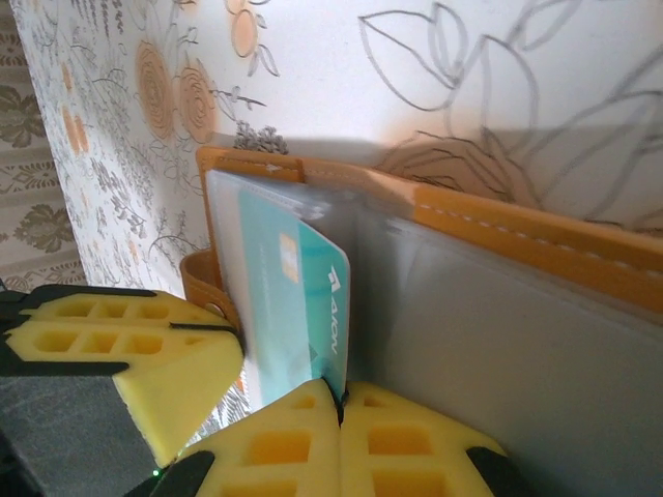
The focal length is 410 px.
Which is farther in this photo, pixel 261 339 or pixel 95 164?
pixel 95 164

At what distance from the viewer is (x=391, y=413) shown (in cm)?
7.5

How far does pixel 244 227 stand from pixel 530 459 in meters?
0.084

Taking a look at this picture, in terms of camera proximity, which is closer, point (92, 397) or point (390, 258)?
point (390, 258)

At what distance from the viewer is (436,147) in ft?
0.244

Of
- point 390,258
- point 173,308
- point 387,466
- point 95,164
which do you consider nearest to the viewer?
point 387,466

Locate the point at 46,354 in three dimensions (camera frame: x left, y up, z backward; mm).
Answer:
(78, -29, -108)

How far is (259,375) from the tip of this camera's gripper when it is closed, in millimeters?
48

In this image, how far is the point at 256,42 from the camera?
107 mm

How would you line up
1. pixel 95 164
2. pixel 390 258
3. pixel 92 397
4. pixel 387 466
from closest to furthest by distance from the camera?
1. pixel 387 466
2. pixel 390 258
3. pixel 92 397
4. pixel 95 164

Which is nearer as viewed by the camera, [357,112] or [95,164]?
[357,112]

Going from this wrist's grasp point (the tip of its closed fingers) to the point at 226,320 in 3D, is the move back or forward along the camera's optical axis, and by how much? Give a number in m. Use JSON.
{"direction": "forward", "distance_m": 0.047}

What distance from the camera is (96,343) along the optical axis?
0.120 m

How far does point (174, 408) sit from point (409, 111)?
0.103 metres

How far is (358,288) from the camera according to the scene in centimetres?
9.2

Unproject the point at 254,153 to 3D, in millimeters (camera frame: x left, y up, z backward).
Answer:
(24, 28, -120)

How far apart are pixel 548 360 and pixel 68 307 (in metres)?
0.141

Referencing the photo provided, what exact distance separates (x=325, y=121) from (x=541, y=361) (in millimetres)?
67

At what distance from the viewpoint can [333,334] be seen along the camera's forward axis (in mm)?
84

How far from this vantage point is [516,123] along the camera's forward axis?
0.062m

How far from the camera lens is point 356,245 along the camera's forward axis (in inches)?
3.51

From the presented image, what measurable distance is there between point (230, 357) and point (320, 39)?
9.8 centimetres

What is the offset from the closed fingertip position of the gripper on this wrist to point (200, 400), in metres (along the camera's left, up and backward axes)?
(0.043, -0.012, -0.032)

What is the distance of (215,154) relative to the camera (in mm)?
134

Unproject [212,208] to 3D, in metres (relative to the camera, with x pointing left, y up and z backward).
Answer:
(0.039, 0.013, -0.130)

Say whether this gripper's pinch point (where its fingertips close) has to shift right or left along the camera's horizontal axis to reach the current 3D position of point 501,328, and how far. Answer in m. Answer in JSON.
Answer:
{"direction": "right", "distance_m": 0.026}

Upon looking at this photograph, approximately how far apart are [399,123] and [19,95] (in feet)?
1.811
